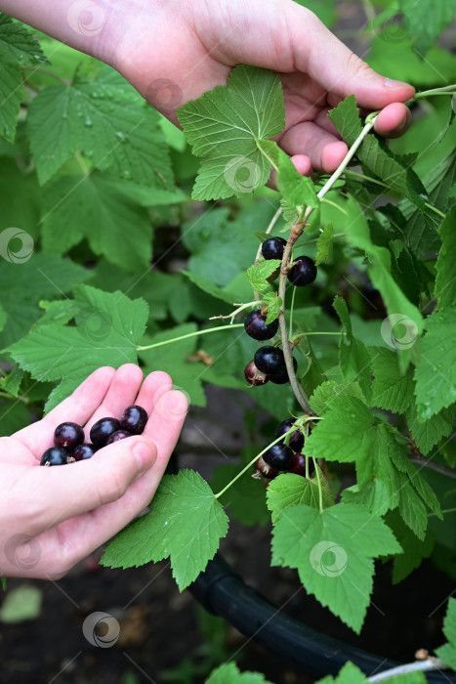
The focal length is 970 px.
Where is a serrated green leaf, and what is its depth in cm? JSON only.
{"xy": [99, 129], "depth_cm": 55.7}
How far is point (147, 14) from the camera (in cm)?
48.5
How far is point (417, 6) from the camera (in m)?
0.396
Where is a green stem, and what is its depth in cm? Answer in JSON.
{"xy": [188, 335], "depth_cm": 42.7}
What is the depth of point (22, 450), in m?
0.435
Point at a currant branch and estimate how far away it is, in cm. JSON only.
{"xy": [287, 259], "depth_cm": 39.2}
